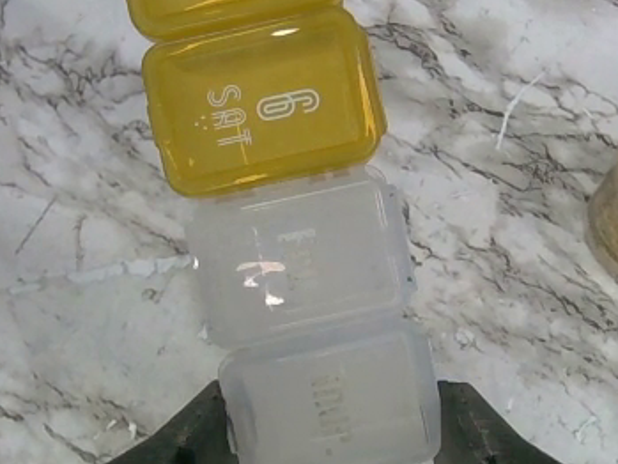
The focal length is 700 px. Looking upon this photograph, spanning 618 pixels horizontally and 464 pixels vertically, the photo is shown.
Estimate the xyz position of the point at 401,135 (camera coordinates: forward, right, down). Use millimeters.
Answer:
(307, 40, -41)

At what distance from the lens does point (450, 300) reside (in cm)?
28.1

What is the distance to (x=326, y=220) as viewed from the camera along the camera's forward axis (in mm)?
128

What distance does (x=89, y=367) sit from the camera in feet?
0.990

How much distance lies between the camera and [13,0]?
0.365m

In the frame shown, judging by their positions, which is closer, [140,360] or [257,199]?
[257,199]

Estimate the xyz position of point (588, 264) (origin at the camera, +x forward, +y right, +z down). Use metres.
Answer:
(0.275, 0.114, 0.013)

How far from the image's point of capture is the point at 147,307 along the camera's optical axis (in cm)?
30.5

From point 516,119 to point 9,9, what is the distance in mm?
249

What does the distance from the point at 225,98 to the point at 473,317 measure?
7.02 inches

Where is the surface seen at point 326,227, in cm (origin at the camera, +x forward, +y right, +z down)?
(12.8, 0.3, -0.1)

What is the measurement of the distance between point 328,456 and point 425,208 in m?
0.181

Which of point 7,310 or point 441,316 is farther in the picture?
point 7,310

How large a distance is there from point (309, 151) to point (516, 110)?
19.8cm

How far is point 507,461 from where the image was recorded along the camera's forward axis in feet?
0.301

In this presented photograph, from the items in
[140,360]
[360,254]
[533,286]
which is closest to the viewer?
[360,254]

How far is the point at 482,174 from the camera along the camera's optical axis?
0.295 m

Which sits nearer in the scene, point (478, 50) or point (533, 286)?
point (533, 286)

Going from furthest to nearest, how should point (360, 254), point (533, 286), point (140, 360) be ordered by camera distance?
point (140, 360) → point (533, 286) → point (360, 254)

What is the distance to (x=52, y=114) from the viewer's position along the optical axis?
0.342 meters

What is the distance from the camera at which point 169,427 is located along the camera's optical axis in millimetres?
113

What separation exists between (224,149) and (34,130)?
24.1cm

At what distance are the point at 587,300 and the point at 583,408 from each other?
43 mm
